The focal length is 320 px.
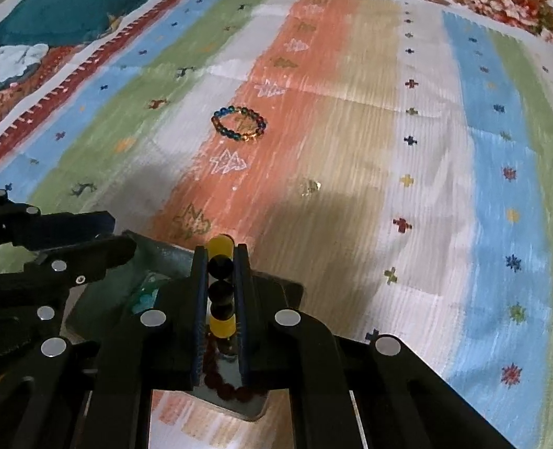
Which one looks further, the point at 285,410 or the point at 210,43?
the point at 210,43

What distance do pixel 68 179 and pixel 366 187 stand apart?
0.345 m

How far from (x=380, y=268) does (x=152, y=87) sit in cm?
39.5

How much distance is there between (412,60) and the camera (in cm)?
43.3

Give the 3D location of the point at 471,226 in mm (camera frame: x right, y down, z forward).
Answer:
(198, 9, 283)

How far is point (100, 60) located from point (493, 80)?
2.340ft

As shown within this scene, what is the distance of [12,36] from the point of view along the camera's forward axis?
1.621 ft

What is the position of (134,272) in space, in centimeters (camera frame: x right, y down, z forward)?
(-11.0, 4.0, 23.4)

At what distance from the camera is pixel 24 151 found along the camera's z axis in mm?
358

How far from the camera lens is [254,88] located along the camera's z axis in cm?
40.6

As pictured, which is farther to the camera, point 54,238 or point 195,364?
point 54,238

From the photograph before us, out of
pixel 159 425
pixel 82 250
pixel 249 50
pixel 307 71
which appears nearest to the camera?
pixel 82 250

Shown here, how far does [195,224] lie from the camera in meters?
0.300

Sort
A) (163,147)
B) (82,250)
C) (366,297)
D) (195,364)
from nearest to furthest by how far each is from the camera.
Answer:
(195,364) < (82,250) < (366,297) < (163,147)

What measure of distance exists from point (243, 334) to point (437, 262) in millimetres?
243

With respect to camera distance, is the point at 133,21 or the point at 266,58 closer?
the point at 266,58

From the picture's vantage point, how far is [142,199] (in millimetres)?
314

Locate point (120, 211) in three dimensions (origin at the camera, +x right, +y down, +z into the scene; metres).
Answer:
(-0.161, -0.010, 0.305)

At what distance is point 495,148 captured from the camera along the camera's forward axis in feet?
1.090

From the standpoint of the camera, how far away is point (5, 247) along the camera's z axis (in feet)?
0.899

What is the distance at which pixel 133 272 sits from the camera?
0.234 meters

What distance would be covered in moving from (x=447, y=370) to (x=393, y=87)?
0.354 meters

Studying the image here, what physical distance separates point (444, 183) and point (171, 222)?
0.938 ft
